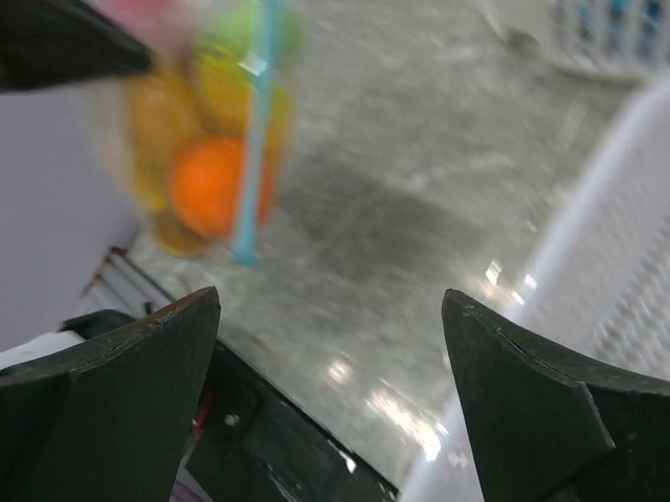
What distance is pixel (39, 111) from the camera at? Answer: About 52 cm from the camera.
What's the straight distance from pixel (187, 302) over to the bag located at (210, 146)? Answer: Around 17 cm, point to point.
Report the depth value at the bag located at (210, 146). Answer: 27 cm from the camera.
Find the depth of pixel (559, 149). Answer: Approximately 37 cm.
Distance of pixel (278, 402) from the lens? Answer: It's 43 cm away.
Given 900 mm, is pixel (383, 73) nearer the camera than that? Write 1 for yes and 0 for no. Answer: 1
